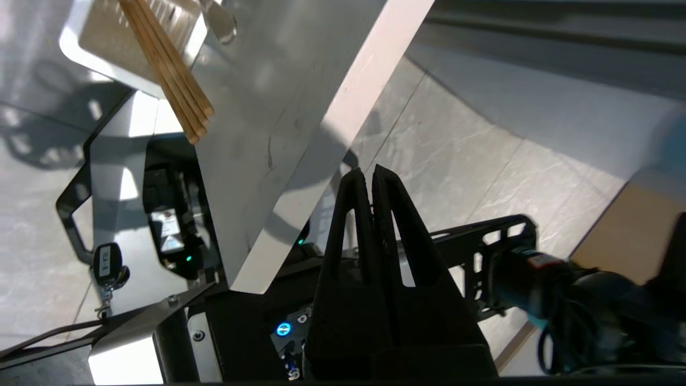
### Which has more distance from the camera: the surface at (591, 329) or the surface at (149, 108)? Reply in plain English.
The surface at (149, 108), by depth.

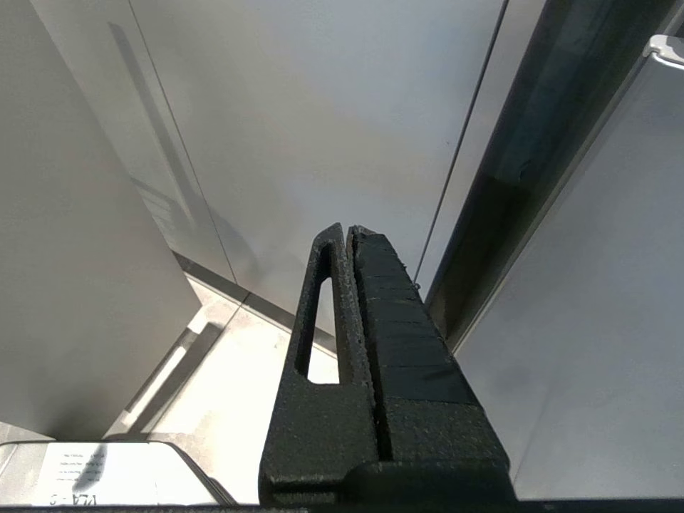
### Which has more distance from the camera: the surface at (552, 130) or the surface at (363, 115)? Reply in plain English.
The surface at (363, 115), by depth.

